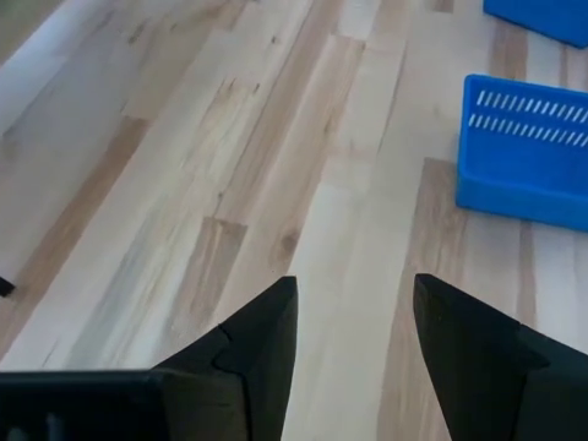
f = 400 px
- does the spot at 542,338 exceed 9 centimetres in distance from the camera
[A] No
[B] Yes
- [A]
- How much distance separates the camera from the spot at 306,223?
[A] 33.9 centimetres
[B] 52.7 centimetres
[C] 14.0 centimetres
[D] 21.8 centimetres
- [A]
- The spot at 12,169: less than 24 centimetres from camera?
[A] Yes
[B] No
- [B]
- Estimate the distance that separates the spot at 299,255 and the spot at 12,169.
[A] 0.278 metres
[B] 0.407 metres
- [A]
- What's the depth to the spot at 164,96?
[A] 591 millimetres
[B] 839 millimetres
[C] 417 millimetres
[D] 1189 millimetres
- [C]
